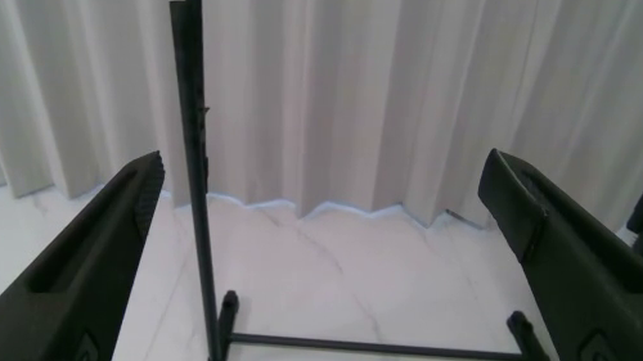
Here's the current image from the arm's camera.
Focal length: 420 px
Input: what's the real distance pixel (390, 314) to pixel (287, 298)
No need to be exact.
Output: 265 millimeters or so.
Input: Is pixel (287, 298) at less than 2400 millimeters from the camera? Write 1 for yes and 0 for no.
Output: 1
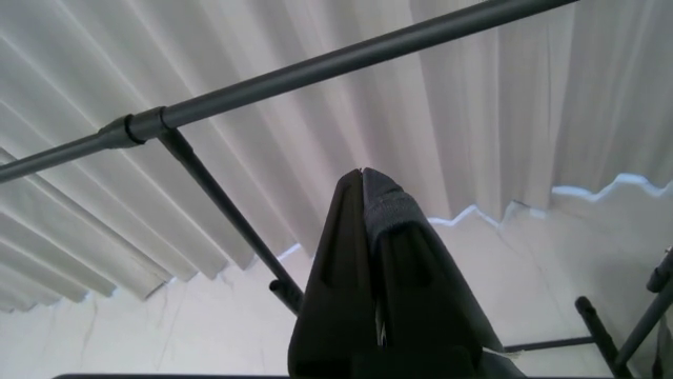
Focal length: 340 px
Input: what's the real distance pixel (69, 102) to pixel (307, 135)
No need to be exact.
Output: 742 millimeters or so.
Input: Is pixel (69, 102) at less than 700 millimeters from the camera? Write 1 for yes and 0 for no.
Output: 0
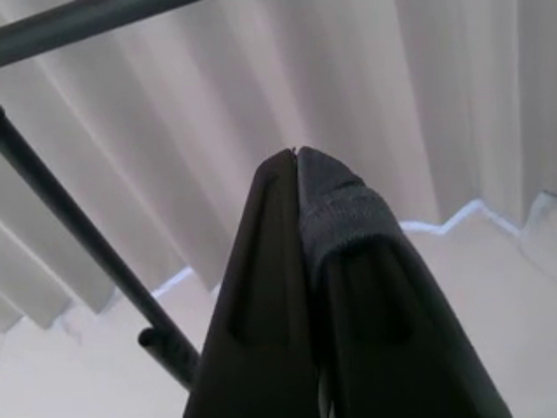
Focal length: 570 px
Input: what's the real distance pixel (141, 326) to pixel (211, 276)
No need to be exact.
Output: 246 millimeters or so.
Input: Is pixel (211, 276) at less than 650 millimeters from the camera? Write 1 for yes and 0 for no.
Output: 0
